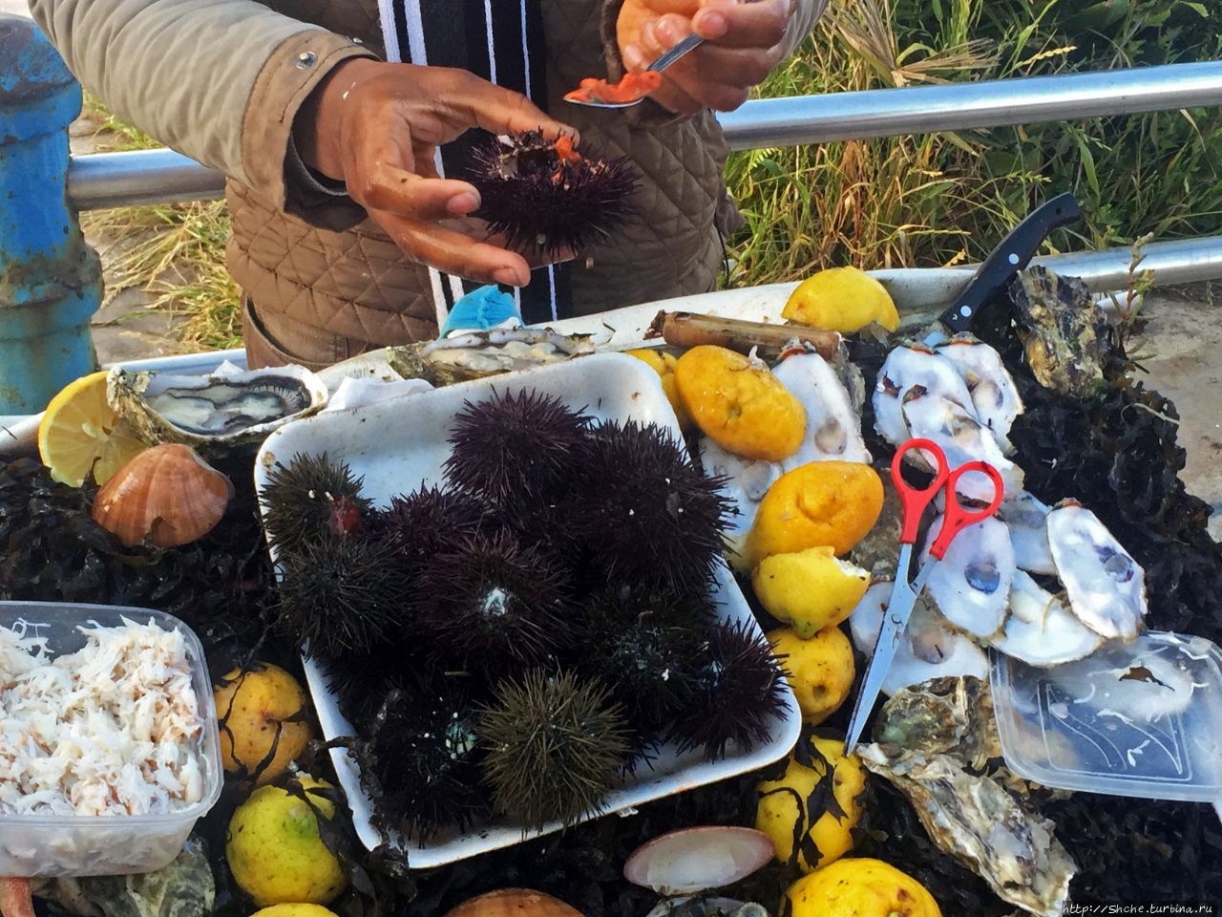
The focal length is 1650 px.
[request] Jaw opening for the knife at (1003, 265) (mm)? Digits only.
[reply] 24
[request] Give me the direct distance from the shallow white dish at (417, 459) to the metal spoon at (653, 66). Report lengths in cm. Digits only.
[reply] 29.3
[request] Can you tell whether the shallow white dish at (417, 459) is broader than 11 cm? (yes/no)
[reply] Yes
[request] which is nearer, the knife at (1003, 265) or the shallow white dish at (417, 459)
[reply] shallow white dish
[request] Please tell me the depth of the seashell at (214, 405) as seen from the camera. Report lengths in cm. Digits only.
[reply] 109.8
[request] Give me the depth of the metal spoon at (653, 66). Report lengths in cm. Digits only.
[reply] 105.5
